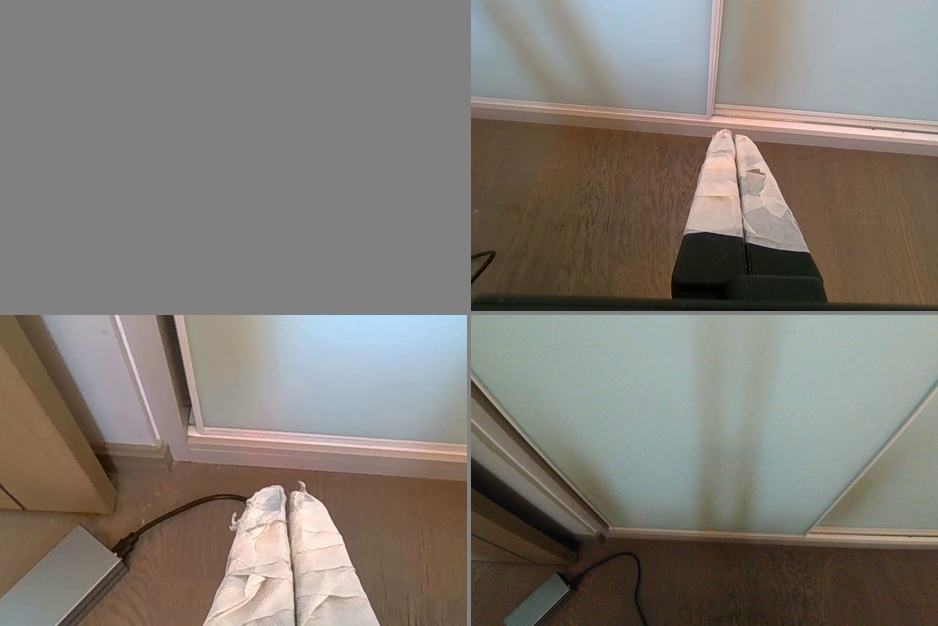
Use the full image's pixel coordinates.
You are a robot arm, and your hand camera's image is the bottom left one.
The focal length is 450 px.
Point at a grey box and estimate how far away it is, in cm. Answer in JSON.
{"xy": [47, 596], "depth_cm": 69.1}
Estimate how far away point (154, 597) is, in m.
0.741
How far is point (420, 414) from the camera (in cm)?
69.2
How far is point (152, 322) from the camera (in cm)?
54.9
